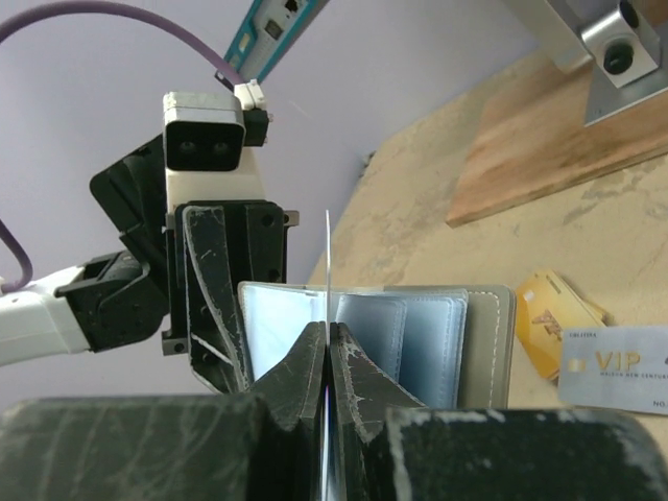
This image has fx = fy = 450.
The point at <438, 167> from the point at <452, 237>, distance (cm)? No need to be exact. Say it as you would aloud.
eighteen centimetres
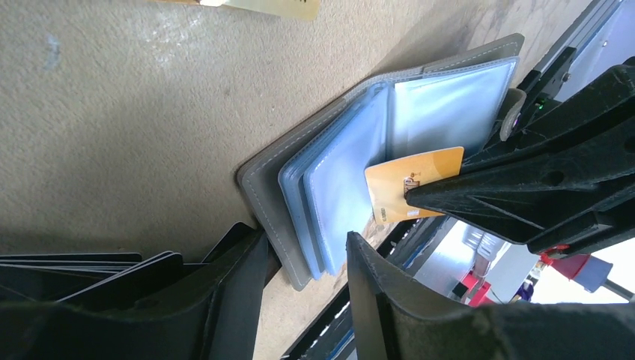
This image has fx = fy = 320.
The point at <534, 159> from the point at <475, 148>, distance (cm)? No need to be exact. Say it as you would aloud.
three centimetres
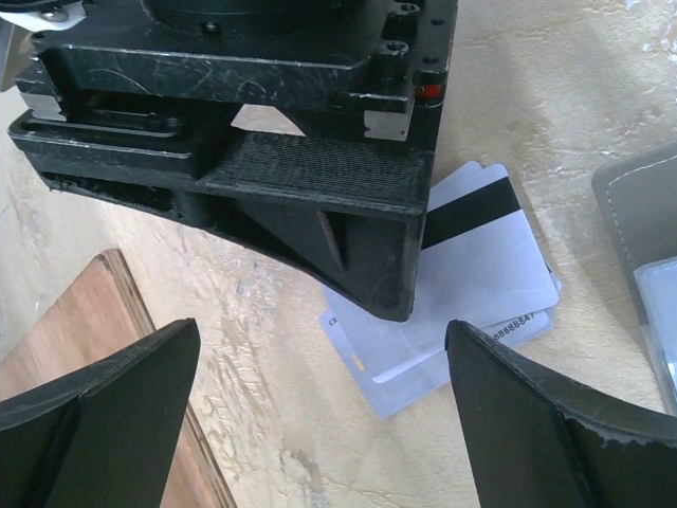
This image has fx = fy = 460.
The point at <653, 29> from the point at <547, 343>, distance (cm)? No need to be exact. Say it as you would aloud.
twelve centimetres
